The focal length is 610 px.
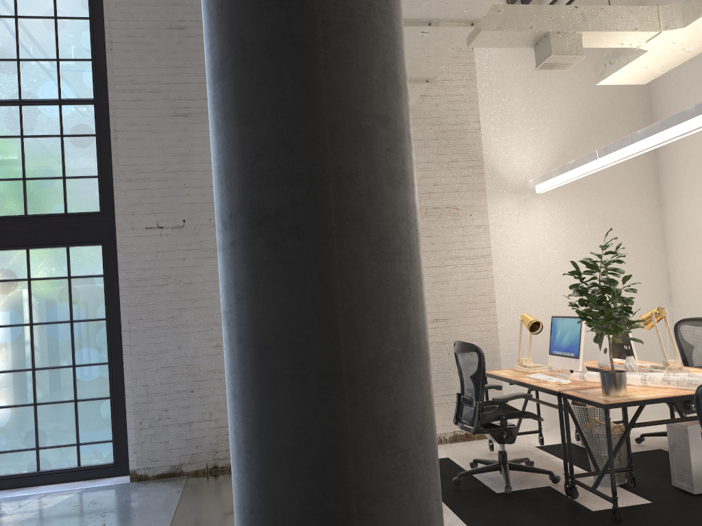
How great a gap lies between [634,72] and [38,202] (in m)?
5.38

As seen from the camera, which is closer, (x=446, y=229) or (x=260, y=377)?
(x=260, y=377)

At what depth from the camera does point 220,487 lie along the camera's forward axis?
200 inches

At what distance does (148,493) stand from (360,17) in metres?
4.73

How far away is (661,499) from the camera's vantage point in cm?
404

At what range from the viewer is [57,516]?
4.66 meters

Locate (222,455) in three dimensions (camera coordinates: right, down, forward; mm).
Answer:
(-1190, 1699, 5626)

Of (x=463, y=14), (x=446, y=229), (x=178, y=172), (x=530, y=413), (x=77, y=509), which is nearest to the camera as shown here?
(x=463, y=14)

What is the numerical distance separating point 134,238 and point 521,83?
13.8ft

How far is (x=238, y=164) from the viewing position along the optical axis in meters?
1.40

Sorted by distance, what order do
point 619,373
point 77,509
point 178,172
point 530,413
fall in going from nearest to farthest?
point 619,373 < point 530,413 < point 77,509 < point 178,172

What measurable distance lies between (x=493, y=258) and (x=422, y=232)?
2.59 ft

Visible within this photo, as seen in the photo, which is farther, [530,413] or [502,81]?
[502,81]

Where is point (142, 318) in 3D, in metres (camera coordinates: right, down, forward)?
(-1.91, 0.42, 5.58)

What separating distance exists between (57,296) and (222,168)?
500 centimetres

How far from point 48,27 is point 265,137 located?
224 inches

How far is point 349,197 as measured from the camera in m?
1.35

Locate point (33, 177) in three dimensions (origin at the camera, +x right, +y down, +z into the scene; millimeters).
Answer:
(-3024, -910, 5798)

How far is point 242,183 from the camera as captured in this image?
4.57 ft

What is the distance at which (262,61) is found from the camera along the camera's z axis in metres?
1.37

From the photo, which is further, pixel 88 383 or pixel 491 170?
pixel 491 170

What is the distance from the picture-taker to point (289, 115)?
4.43ft

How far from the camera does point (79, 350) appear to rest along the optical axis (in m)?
5.77
